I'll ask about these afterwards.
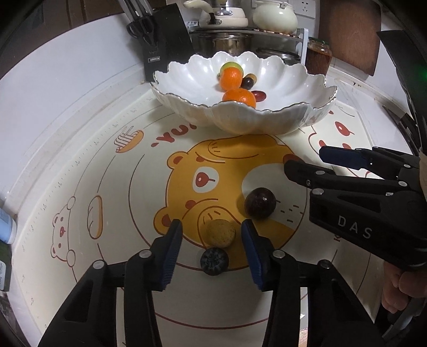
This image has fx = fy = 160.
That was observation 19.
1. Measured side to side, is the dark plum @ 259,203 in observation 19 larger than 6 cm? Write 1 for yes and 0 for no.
0
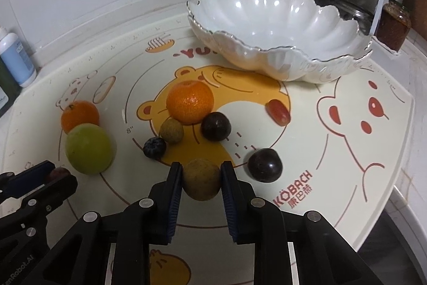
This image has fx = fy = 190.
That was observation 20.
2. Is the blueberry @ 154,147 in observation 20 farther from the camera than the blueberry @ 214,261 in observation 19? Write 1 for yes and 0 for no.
1
